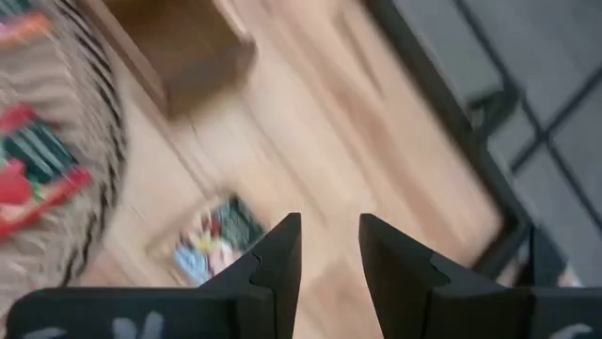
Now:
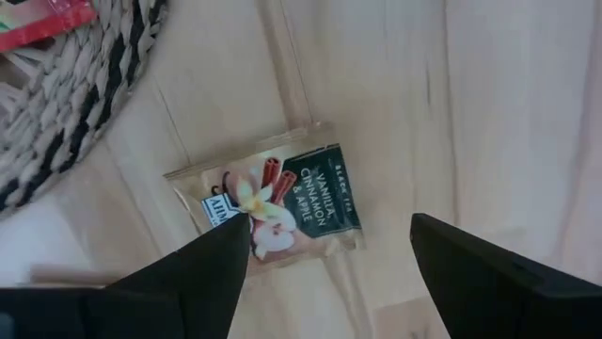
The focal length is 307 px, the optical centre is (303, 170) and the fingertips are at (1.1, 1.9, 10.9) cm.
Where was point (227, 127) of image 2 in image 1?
[170, 208]
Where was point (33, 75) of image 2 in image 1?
[58, 223]
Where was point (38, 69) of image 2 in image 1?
[63, 218]
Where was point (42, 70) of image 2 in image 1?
[64, 217]
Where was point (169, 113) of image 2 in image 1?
[137, 212]
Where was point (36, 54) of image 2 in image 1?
[59, 210]
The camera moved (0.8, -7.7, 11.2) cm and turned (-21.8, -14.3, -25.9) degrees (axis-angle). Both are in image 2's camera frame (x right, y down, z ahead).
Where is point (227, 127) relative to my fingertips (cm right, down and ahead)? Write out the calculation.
Same point in image 1: (170, 208)
Lens distortion: small
Without the rotation = (170, 208) rotated by (21.8, 14.3, 25.9) degrees = (270, 49)
Disparity in y = 49 − 127 = -78 px
Pixels from centre = 49 − 170 = -121 px
Depth = (focal length × move down − pixels from centre × move ahead) / disparity = (307 × (-7.7) − (-121) × 11.2) / (-78) = (-2363.9 − (-1355.2)) / (-78) = -1008.7 / (-78) = 12.9 cm
Right of the camera = (x − centre x) × depth / focal length = (227 − 303) × 12.9 / 307 = -3.2 cm
Down from the camera = (y − centre y) × depth / focal length = (127 − 170) × 12.9 / 307 = -1.8 cm
Offset = (right, down, depth) − fingertips = (-3.2, -1.8, 12.9) − (1.1, 1.9, 10.9) = (-4.3, -3.7, 2.0) cm
Between the fingers? no
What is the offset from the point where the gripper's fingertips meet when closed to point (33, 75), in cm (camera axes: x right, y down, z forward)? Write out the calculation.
Same point in image 1: (58, 223)
Lens distortion: small
Without the rotation = (58, 223) rotated by (21.8, 14.3, 25.9) degrees = (178, 21)
Disparity in x = 178 − 33 = 145 px
Pixels from centre = 178 − 303 = -125 px
Depth = (focal length × move right − pixels from centre × move ahead) / disparity = (307 × 0.8 − (-125) × 11.2) / 145 = (245.6 − (-1400)) / 145 = 1645.6 / 145 = 11.3 cm
Right of the camera = (x − centre x) × depth / focal length = (33 − 303) × 11.3 / 307 = -9.9 cm
Down from the camera = (y − centre y) × depth / focal length = (75 − 170) × 11.3 / 307 = -3.5 cm
Offset = (right, down, depth) − fingertips = (-9.9, -3.5, 11.3) − (1.1, 1.9, 10.9) = (-11.0, -5.4, 0.4) cm
Between the fingers? no
